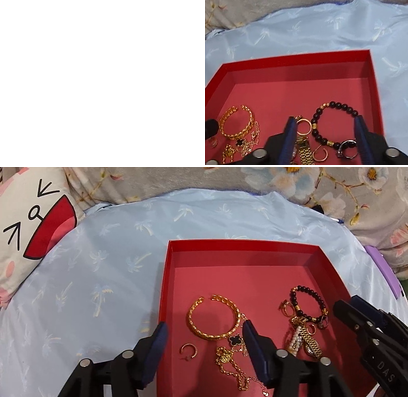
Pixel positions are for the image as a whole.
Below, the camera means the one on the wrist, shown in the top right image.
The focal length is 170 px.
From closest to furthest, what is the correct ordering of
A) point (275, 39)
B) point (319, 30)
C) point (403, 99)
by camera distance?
point (403, 99) < point (319, 30) < point (275, 39)

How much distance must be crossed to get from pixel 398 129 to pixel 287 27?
1.000ft

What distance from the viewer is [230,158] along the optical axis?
0.185 metres

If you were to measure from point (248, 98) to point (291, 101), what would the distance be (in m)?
0.076

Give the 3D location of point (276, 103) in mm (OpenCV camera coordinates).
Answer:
(-44, 30, 238)

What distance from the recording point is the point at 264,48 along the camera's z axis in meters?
0.351

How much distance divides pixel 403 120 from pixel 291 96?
15.6 cm

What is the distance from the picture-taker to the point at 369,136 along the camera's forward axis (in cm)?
8.8

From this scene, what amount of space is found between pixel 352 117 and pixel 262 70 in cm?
15.4

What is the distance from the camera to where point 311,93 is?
0.768ft

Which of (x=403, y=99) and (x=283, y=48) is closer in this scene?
(x=403, y=99)

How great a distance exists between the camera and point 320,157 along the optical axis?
0.166m

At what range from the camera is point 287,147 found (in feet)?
0.301

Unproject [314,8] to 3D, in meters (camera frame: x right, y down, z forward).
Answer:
(0.016, -0.191, 0.401)

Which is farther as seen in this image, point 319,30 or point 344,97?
point 319,30

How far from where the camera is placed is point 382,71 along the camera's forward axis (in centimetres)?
23.1

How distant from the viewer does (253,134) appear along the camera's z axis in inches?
8.07
